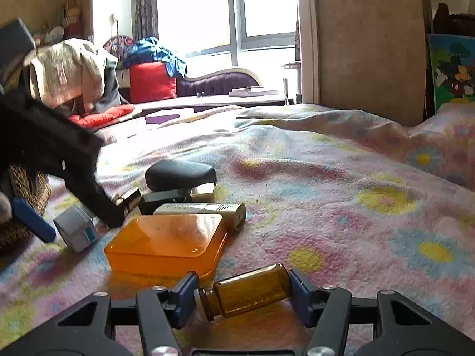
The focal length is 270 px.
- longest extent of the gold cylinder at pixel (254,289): 4.4 cm
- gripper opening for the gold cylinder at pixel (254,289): 1.8 cm
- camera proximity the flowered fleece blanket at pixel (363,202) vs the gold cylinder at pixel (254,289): The gold cylinder
